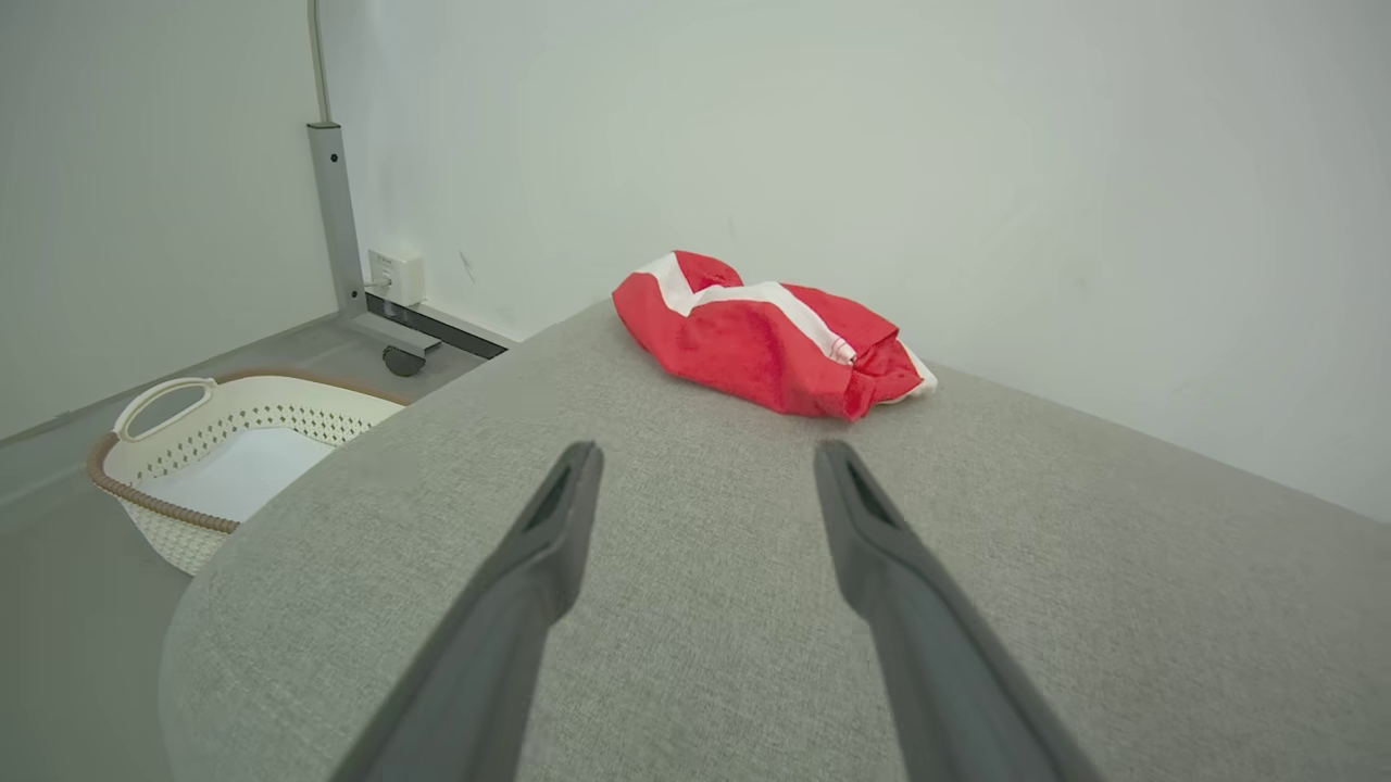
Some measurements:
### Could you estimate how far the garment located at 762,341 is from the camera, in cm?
34.8 cm or so.

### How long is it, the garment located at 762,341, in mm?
247 mm, roughly.

